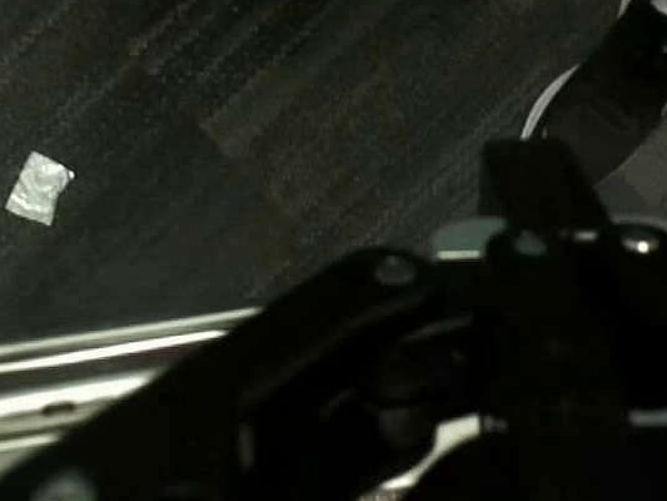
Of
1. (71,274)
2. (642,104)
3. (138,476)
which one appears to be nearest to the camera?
(138,476)

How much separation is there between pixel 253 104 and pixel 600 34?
14.63 inches

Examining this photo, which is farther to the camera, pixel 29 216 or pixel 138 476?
pixel 29 216

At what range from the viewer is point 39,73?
93.2 centimetres

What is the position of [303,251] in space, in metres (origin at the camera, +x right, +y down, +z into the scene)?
(-0.030, 0.000, 0.963)

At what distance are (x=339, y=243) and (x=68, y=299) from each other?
282 millimetres

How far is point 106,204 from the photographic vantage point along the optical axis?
95.3cm

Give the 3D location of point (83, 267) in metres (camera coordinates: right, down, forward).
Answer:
(-0.254, 0.015, 0.963)

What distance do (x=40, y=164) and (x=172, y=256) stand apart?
160 mm

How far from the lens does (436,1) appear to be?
92.5 centimetres

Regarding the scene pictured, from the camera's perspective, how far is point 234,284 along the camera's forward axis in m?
0.968

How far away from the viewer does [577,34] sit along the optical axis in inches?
36.66

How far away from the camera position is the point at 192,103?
3.079 ft

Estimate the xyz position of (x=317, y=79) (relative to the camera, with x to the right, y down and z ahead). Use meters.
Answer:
(-0.016, -0.177, 0.936)

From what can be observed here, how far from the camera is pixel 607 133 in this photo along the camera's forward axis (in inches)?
35.91

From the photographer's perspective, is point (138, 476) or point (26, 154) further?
point (26, 154)

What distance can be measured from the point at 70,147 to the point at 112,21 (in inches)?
5.25

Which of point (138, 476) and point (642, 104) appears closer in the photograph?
point (138, 476)

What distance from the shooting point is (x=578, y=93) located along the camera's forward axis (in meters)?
0.908

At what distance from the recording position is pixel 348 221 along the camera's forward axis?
95.9cm

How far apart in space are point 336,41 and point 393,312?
2.760 ft

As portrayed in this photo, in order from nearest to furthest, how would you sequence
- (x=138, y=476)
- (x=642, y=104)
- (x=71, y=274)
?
(x=138, y=476), (x=642, y=104), (x=71, y=274)
